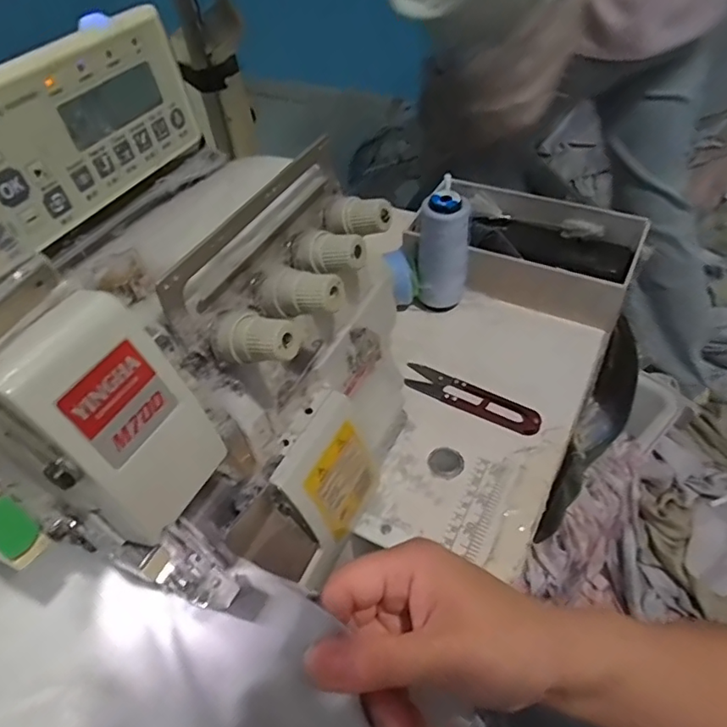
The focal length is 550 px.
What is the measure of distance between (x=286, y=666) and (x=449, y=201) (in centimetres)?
35.7

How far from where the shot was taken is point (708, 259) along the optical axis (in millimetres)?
1211

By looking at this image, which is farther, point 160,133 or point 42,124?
point 160,133

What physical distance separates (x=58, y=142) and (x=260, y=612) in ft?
0.758

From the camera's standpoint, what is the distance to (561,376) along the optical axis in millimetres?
473

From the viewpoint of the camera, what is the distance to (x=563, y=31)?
716 mm

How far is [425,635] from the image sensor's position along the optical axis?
236 mm

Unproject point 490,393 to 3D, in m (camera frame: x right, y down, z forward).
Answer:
(0.104, 0.025, 0.453)

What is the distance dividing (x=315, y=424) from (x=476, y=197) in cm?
36.5

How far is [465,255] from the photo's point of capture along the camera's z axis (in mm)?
502

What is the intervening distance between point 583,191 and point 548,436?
1.312 meters

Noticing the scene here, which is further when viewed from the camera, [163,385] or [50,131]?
[50,131]

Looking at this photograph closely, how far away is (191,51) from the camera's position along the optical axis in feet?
1.830

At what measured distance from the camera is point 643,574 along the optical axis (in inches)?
42.07

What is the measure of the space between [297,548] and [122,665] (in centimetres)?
10.4

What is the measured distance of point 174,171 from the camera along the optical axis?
12.32 inches

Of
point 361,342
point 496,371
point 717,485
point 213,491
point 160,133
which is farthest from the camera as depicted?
point 717,485

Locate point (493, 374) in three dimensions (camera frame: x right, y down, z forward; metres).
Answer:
(0.113, 0.009, 0.480)

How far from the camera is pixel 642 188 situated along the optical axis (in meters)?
1.019

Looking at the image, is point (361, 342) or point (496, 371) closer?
point (361, 342)

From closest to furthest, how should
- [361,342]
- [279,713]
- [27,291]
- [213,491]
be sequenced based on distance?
[27,291] < [279,713] < [213,491] < [361,342]

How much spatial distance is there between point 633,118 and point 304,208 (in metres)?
0.830

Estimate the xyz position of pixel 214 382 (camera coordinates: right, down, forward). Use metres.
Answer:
(-0.066, 0.009, 0.245)
